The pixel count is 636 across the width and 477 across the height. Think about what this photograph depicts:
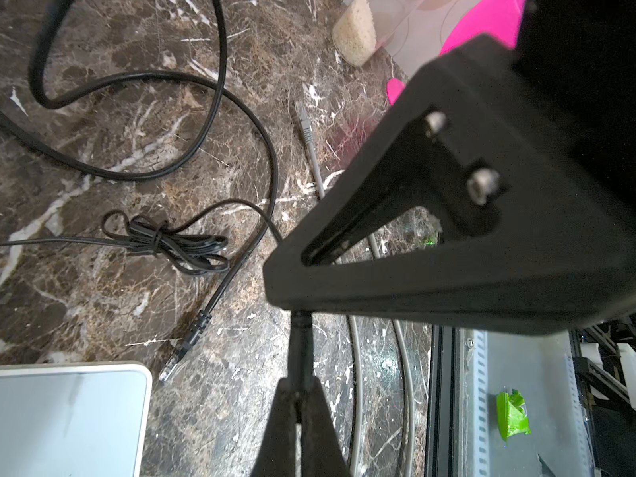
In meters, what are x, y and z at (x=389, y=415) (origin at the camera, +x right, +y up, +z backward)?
(0.072, -0.169, -0.279)

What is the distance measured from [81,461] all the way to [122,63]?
9.69 inches

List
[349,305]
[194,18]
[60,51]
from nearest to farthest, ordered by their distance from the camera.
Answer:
[349,305]
[60,51]
[194,18]

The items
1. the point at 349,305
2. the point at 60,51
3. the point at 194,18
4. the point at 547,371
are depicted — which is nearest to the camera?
the point at 349,305

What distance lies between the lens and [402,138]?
0.077m

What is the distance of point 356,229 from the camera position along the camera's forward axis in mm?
92

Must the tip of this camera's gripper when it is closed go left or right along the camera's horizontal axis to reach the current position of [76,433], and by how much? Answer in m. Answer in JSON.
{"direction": "left", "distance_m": 0.113}

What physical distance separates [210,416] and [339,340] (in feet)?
0.419

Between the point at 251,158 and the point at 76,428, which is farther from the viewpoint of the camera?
the point at 251,158

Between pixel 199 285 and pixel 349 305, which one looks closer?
pixel 349 305

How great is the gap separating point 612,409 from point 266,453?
90.0 centimetres

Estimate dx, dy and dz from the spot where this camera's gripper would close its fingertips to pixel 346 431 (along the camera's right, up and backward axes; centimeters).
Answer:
(3.3, -11.2, -15.0)

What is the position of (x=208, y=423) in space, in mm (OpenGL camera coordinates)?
(-76, -120, -178)

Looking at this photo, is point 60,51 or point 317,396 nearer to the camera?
point 317,396

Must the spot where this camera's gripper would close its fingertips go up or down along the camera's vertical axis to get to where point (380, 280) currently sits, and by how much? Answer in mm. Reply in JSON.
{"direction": "up", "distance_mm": 41}

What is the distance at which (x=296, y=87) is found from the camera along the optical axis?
0.308m

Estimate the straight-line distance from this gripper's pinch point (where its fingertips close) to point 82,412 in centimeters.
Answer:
12.2

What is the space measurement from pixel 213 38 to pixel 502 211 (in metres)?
0.302

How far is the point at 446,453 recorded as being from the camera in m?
0.319

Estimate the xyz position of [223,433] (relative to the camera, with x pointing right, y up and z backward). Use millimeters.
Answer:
(-67, -128, -183)

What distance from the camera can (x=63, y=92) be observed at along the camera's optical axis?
6.65 inches

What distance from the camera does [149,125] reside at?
19.9cm

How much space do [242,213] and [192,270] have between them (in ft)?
0.207

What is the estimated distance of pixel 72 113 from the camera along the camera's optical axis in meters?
0.170

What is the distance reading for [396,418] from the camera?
0.284 m

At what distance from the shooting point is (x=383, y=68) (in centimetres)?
44.0

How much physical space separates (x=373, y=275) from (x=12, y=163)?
21.7cm
